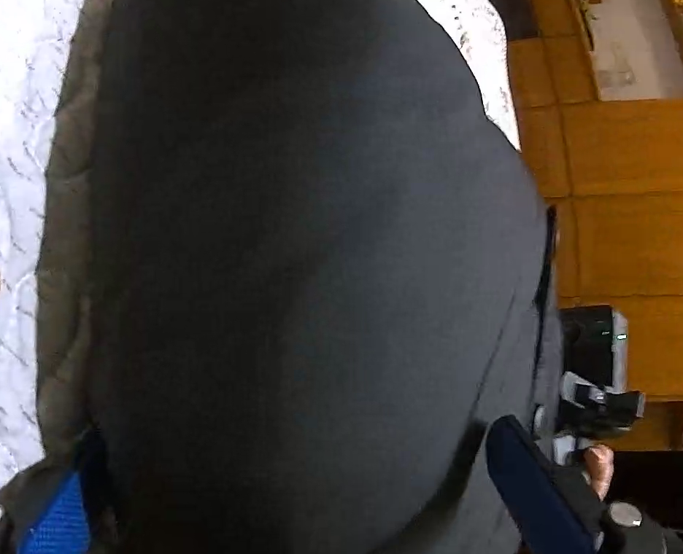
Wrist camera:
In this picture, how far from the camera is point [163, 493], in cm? Depth: 7.8cm.
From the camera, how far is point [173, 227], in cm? Point [173, 227] sits about 8.1cm away.
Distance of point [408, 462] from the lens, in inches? 3.5in, roughly.
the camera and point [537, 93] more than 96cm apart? yes
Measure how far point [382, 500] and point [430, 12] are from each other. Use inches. Around 16.1in, point to point.
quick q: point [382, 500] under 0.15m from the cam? yes
